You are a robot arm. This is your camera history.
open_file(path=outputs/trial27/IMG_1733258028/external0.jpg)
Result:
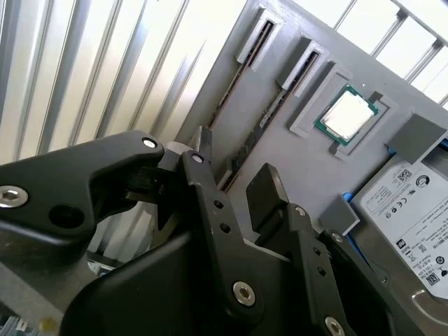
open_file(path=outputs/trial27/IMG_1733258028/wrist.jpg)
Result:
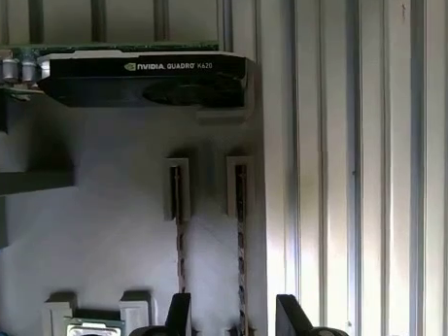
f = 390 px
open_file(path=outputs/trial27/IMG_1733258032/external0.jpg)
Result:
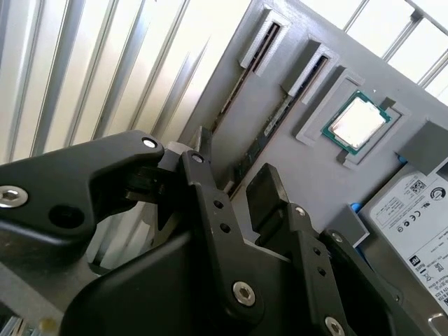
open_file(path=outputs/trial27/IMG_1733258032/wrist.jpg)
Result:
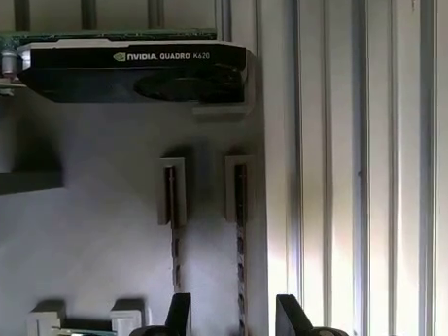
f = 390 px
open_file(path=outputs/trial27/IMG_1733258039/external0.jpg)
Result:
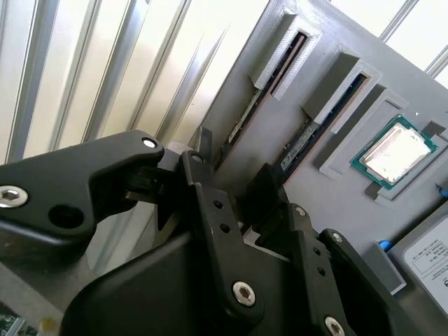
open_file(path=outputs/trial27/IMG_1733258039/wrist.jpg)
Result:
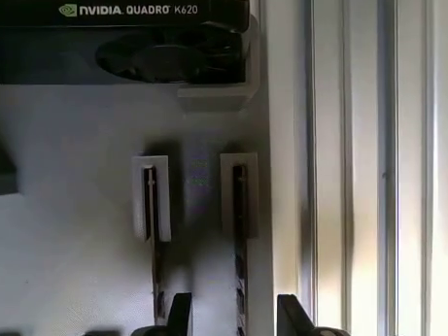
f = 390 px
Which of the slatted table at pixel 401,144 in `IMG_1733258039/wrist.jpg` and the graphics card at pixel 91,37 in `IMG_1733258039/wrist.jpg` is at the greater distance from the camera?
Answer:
The slatted table is further away.
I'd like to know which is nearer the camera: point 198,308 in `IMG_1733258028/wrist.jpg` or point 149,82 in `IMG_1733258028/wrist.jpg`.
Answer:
Closer: point 149,82 in `IMG_1733258028/wrist.jpg`
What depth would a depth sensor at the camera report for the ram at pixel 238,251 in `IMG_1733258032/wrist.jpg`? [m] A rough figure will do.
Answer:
0.22 m.
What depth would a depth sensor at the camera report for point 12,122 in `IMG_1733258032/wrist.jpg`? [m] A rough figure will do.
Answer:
It's about 0.21 m away.
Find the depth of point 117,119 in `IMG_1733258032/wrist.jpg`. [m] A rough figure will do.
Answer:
Somewhere near 0.22 m.
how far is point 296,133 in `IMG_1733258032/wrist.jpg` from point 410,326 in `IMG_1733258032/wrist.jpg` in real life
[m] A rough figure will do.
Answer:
I'd say 0.14 m.
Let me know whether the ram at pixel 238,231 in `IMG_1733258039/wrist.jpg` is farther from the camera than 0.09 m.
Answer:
Yep.
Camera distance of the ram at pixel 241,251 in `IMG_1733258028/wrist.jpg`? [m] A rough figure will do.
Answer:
Approximately 0.23 m.
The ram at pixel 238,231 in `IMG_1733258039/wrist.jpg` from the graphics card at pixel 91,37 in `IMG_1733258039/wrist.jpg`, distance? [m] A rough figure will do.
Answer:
About 0.10 m apart.
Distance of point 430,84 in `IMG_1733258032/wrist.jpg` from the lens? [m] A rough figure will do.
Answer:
It's about 0.23 m away.
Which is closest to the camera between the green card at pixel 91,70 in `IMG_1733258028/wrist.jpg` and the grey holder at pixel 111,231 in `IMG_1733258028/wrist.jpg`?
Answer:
Looks like the green card.
